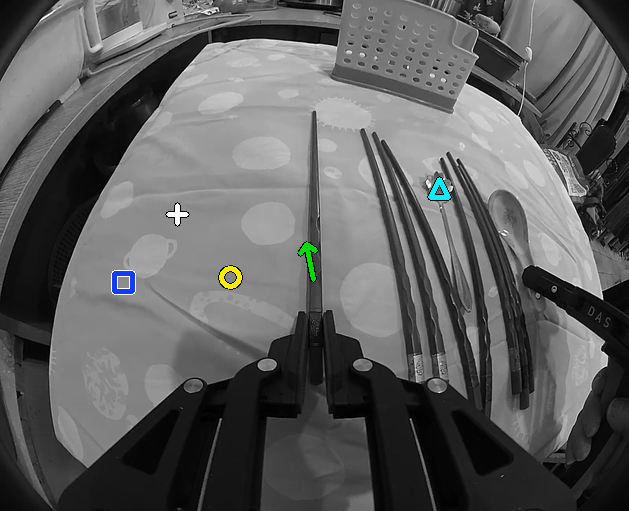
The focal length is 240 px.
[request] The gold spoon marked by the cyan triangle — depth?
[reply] 7.0 inches.
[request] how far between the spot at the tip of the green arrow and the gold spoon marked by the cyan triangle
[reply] 4.8 inches.
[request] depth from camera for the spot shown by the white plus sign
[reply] 6.0 inches.
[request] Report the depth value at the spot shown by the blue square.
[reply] 5.0 inches.
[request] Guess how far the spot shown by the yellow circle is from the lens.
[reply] 5.4 inches.
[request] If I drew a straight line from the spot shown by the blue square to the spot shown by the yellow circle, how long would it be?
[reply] 3.3 inches.
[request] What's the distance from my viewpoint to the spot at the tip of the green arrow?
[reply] 6.0 inches.
